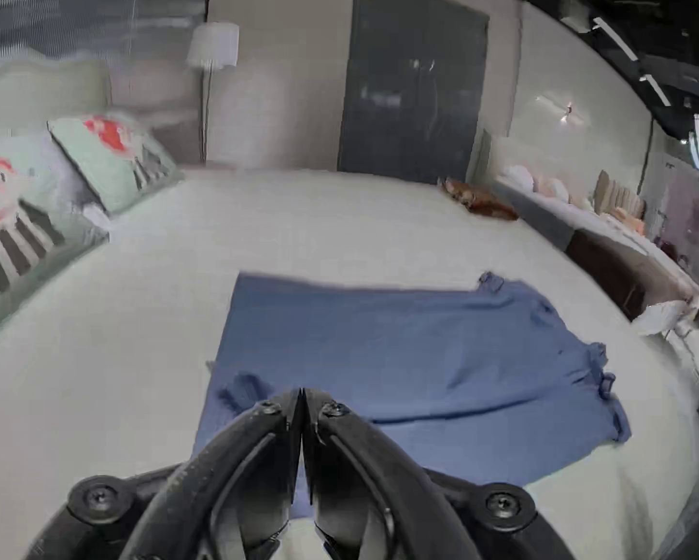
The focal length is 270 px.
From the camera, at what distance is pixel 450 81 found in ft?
7.281

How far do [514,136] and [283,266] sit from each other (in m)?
3.354

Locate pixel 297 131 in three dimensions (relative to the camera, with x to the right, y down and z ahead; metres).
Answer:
(-0.460, -1.431, 2.355)

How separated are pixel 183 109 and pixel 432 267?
7.701 ft

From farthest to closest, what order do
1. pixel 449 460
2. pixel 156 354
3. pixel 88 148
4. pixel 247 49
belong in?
pixel 247 49
pixel 88 148
pixel 156 354
pixel 449 460

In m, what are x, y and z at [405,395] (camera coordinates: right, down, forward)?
(0.066, 0.129, 0.292)

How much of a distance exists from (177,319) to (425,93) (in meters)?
2.922

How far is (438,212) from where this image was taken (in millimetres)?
901

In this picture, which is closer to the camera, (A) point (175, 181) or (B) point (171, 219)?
(B) point (171, 219)

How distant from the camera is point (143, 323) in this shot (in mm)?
298

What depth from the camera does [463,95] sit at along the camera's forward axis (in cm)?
231.1

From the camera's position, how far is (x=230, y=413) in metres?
0.234

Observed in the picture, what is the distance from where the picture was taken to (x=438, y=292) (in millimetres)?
476

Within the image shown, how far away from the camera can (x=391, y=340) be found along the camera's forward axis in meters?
0.362

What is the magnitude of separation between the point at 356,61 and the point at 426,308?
2640 millimetres

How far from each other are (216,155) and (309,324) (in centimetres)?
267.5

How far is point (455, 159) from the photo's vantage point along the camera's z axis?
2715 mm

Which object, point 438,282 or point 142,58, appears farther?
point 142,58

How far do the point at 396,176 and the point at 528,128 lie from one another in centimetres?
179.9

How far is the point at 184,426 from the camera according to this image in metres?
0.208

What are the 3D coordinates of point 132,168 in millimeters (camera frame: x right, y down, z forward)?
(-643, -343, 604)

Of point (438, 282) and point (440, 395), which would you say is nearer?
point (440, 395)

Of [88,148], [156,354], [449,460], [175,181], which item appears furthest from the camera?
[175,181]
